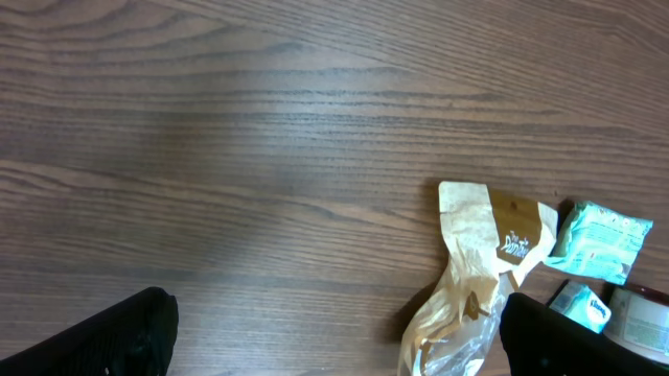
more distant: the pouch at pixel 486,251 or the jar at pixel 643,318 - The jar
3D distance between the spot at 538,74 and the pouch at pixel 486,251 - 18 cm
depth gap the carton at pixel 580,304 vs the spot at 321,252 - 5 cm
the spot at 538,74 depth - 32 cm
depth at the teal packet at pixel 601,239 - 34 cm
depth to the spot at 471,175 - 32 cm
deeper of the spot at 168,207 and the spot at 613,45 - The spot at 613,45
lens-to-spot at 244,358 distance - 30 cm
